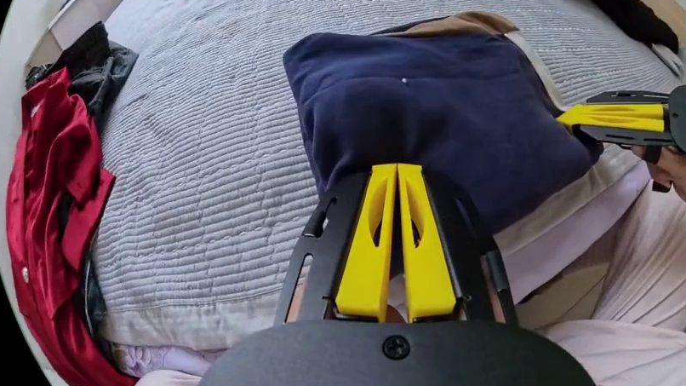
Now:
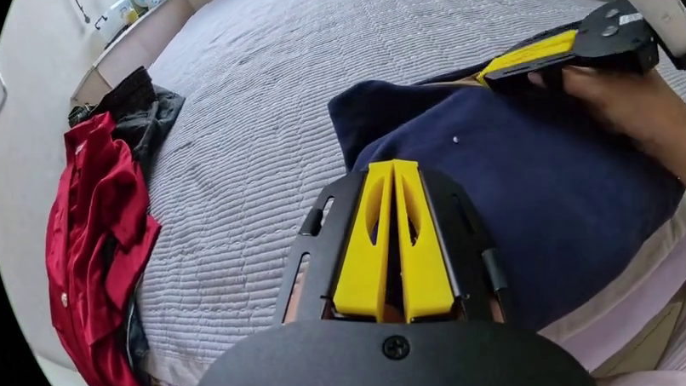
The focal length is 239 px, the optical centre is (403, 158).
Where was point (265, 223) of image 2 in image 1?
[220, 160]
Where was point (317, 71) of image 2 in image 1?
[273, 27]
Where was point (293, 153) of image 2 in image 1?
[248, 98]
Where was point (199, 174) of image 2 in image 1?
[154, 123]
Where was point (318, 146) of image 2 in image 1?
[273, 92]
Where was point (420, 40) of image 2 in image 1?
[373, 7]
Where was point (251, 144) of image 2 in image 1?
[208, 91]
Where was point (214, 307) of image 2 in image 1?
[170, 247]
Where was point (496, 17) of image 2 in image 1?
out of view
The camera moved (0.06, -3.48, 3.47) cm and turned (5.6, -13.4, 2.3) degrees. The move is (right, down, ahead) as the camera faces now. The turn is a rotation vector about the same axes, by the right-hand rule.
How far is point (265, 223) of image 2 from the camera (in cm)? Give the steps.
Match in image 1: (220, 160)
Lens distortion: too large to triangulate
Depth by eye ≈ 21.5 cm
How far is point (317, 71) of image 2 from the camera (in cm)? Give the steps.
Match in image 1: (273, 27)
Lens distortion: too large to triangulate
Depth by eye ≈ 36.1 cm
